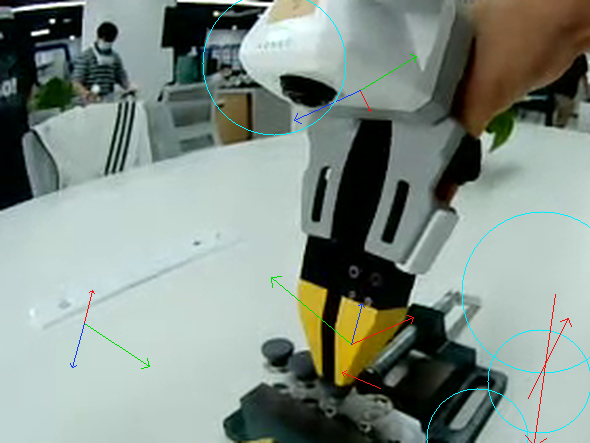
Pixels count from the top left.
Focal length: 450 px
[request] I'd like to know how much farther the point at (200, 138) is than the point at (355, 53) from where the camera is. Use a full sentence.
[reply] The depth gap between the point at (355, 53) and the farther point at (200, 138) is 3191 millimetres.
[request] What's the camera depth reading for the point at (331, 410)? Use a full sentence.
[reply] Along the camera's viewing axis, the point at (331, 410) is 218 millimetres out.
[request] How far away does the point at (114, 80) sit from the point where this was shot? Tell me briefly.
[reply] The camera depth at the point at (114, 80) is 4002 millimetres.
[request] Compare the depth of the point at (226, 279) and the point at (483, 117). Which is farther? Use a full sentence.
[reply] Checking the point at (226, 279) against the point at (483, 117), the farther from the camera turns out to be the point at (226, 279).
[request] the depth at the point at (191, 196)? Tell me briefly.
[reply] The camera depth at the point at (191, 196) is 799 millimetres.
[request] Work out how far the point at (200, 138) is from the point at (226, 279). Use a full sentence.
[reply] Taking depth into account, the point at (200, 138) and the point at (226, 279) are 3004 millimetres apart.
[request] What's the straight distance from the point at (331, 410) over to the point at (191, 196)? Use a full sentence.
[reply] The actual distance between the point at (331, 410) and the point at (191, 196) is close to 633 millimetres.
